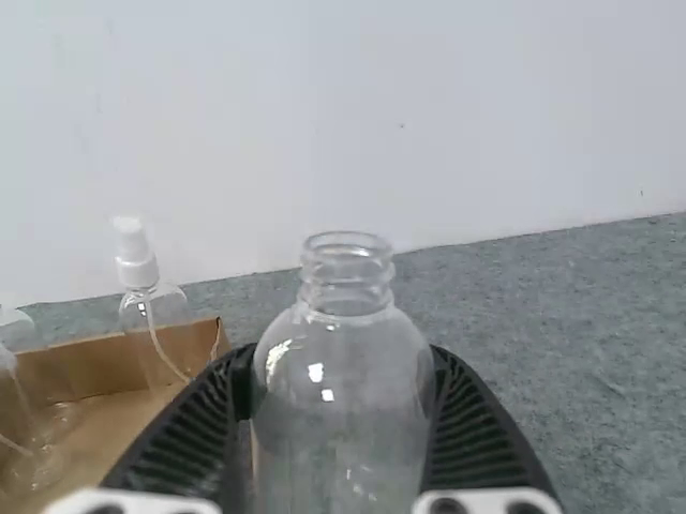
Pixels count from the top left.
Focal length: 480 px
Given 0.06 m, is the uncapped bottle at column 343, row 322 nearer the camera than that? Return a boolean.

false

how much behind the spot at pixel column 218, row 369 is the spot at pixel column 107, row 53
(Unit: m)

Looks like 0.291 m.

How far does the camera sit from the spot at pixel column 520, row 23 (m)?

The spot at pixel column 520, row 23 sits about 0.405 m away.

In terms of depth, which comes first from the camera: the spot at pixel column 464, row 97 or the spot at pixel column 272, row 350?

The spot at pixel column 272, row 350 is nearer.

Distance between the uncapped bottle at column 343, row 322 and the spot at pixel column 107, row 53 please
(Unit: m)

Around 0.406 m.

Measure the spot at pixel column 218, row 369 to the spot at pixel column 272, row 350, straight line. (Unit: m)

It's about 0.014 m.

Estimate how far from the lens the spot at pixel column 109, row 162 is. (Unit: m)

The depth is 0.448 m.

